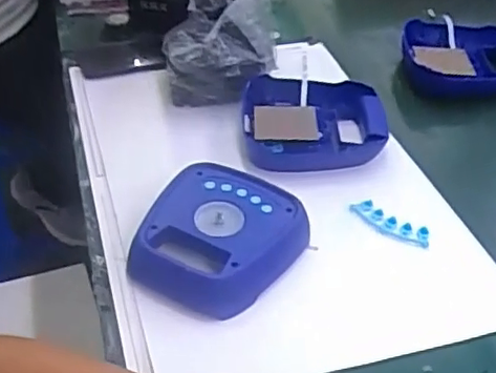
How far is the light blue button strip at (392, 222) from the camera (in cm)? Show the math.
Endpoints: (349, 205), (429, 244)
True span ≈ 9.9 cm
Span in pixels = √((429 - 349)² + (244 - 205)²) = 89 px
Focal length ≈ 630 px
Depth = focal length · true span / span in pixels = 630 · 9.9 / 89 = 70.1 cm
